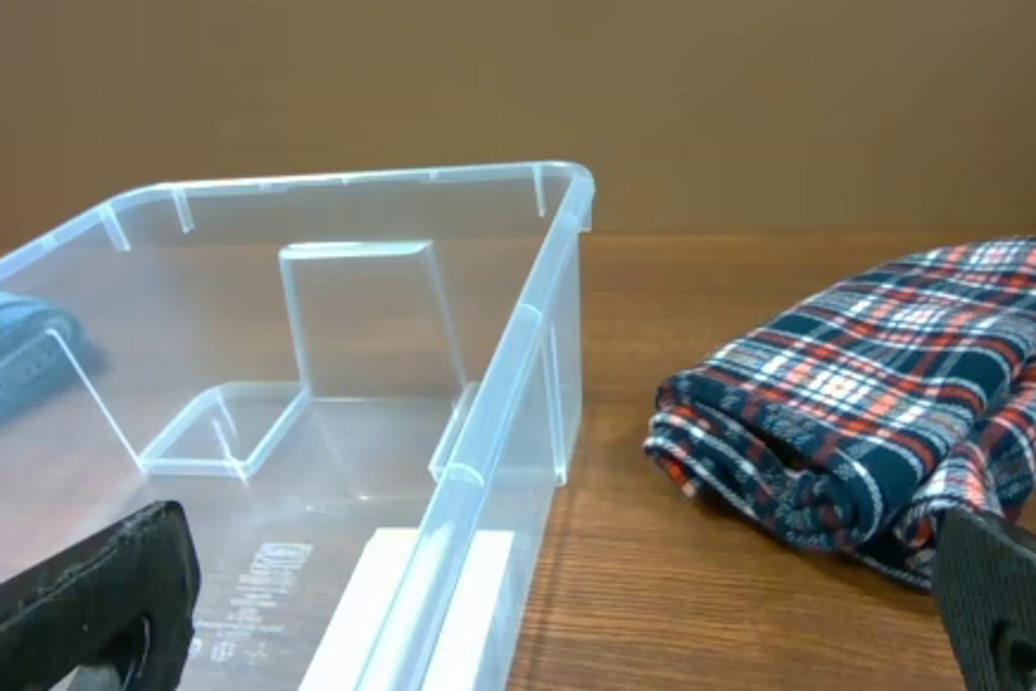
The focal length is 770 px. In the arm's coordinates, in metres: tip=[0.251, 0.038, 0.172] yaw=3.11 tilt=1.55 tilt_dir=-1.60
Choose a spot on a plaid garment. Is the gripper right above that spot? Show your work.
Plaid garment: pixel (913, 407)
Where the gripper would land: below the picture
Gap right in the picture ≈ 0.120 m
Gap up in the picture ≈ 0.186 m
Picture right, in the arm's axes = (cos(yaw), sin(yaw)) = (cos(3.11), sin(3.11)) = (-1.000, 0.032)
Picture up, in the arm's axes = (-sin(yaw), cos(yaw)) = (-0.032, -1.000)
Move = gap right × picture right + gap up × picture up = 0.120 × (-1.000, 0.032) + 0.186 × (-0.032, -1.000) = (-0.126, -0.182) m
New position = tip + move = (0.251, 0.038) + (-0.126, -0.182) = (0.125, -0.144) m
Length of the move = √((-0.126)² + (-0.182)²) = 0.221 m
Lined up (within 0.02 m)? 0.221 ≥ 0.02, so no
